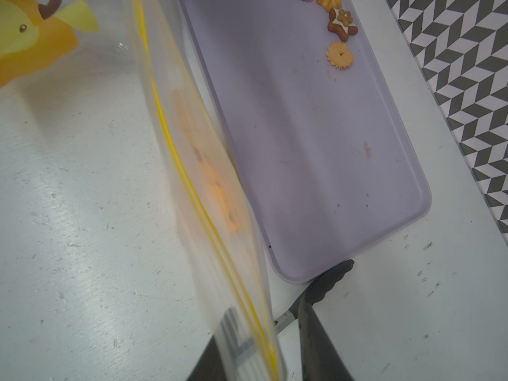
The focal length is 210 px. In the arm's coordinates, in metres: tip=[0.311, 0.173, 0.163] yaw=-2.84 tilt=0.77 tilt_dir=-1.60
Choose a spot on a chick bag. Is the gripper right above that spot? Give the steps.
Chick bag: at (10, 56)
Going straight down, the gripper lands at: (208, 280)
Error right in the picture ≈ -0.177 m
Error up in the picture ≈ 0.170 m
Picture right, in the arm's axes = (cos(yaw), sin(yaw)) = (cos(-2.84), sin(-2.84)) = (-0.955, -0.297)
Picture up, in the arm's axes = (-sin(yaw), cos(yaw)) = (0.297, -0.955)
Move = error right × picture right + error up × picture up = -0.177 × (-0.955, -0.297) + 0.170 × (0.297, -0.955) = (0.220, -0.110) m
New position = tip + move = (0.311, 0.173) + (0.220, -0.110) = (0.531, 0.063) m
Distance to move = √(0.220² + (-0.110)²) = 0.246 m
Lined up (within 0.02 m)? 0.246 ≥ 0.02, so no
